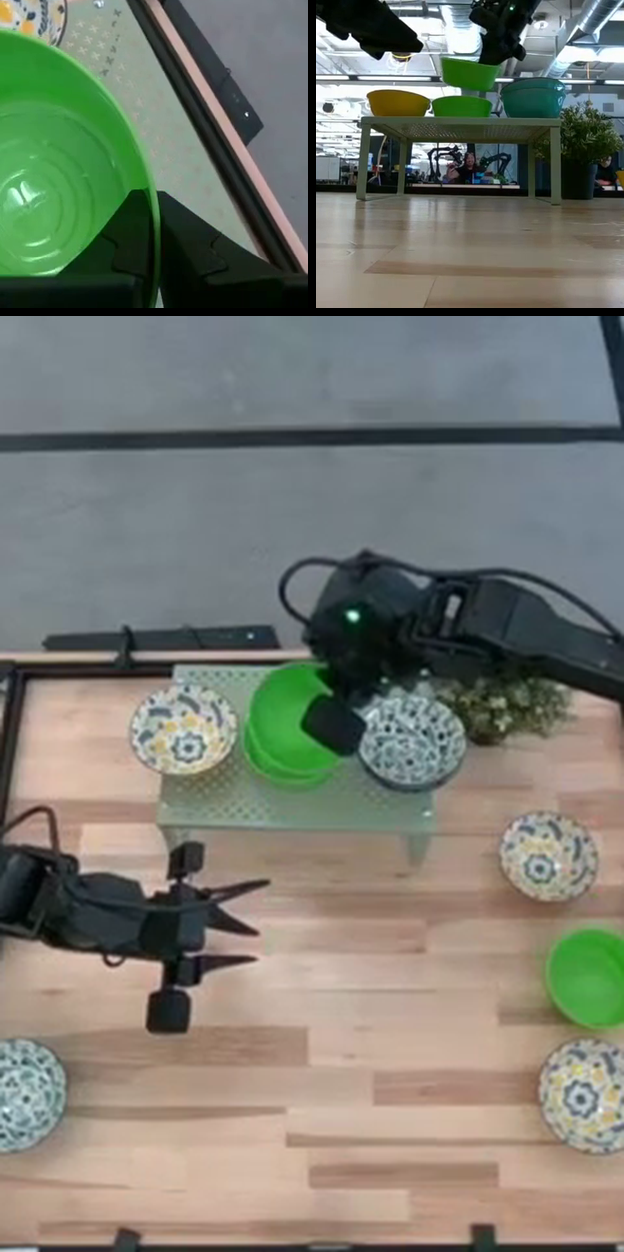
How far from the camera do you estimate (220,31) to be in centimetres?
141.0

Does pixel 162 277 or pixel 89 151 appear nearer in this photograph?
pixel 162 277

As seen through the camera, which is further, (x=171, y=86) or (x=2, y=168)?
(x=171, y=86)

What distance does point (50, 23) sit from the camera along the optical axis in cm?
22.2

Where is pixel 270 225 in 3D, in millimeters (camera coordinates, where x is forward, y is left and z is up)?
(389, -124, -77)

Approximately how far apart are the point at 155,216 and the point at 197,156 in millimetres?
318

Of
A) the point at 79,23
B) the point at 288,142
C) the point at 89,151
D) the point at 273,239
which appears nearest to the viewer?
the point at 89,151

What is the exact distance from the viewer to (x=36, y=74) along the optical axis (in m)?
0.12

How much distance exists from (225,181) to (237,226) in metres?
0.05

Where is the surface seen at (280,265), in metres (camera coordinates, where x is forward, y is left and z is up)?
(0.375, -0.129, -0.115)

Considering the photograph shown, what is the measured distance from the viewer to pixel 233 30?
142.1 centimetres

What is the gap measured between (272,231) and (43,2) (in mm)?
319

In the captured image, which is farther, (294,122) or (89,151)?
(294,122)

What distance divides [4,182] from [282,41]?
59.50 inches

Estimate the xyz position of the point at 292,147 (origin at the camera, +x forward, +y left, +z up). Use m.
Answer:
(1.306, -0.497, 0.024)

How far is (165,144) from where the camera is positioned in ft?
1.31

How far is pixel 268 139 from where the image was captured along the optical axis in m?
1.30

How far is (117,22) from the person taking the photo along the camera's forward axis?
42.7 centimetres

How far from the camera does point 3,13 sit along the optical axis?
230 mm

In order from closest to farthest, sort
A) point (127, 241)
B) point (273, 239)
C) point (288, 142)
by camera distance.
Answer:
point (127, 241)
point (273, 239)
point (288, 142)

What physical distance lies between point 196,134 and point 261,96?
3.351 feet

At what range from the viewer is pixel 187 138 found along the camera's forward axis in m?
0.41

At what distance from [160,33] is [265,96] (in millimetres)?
1006
